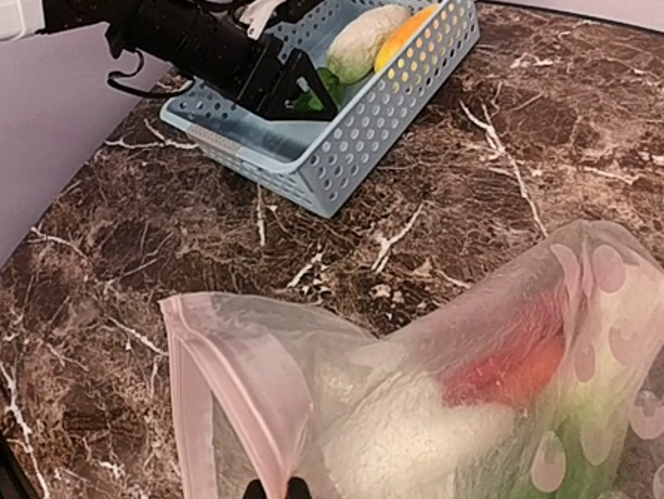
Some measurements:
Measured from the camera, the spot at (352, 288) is 40 cm away.
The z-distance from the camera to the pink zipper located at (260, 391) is 10 cm.
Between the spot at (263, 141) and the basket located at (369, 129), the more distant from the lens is the spot at (263, 141).
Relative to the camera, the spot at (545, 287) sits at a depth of 27 cm.
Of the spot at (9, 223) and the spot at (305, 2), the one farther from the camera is the spot at (9, 223).
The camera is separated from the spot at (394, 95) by 42 cm.
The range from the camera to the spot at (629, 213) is 34 cm.
